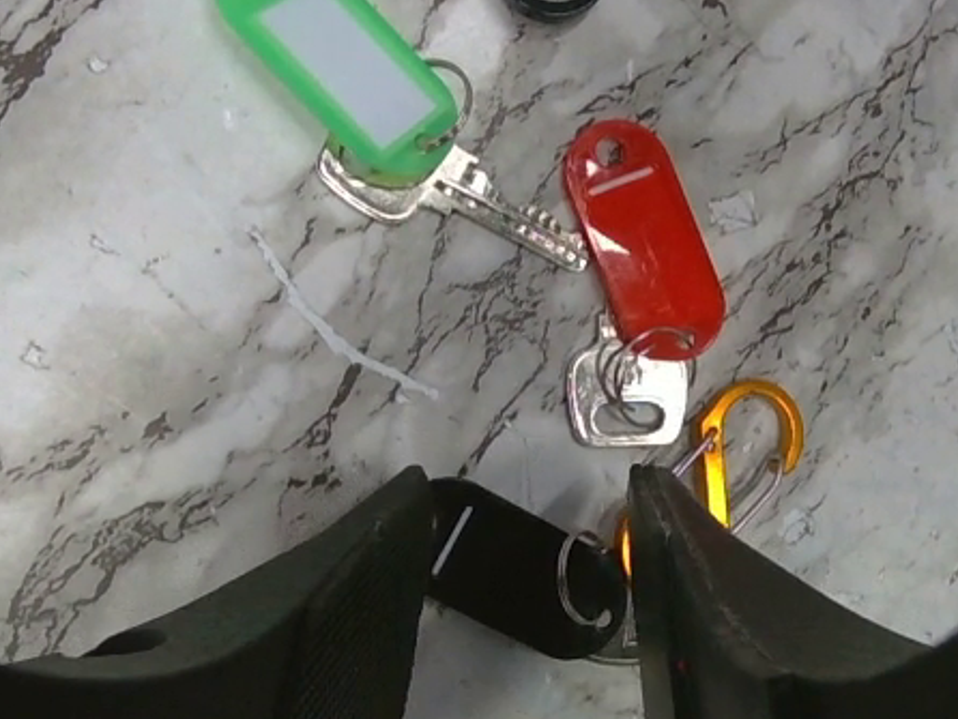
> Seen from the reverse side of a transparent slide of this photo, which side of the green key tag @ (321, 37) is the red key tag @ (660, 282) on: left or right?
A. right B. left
B. left
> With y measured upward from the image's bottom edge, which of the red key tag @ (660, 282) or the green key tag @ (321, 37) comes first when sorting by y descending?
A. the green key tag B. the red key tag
A. the green key tag
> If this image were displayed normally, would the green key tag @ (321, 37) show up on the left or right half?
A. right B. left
B. left
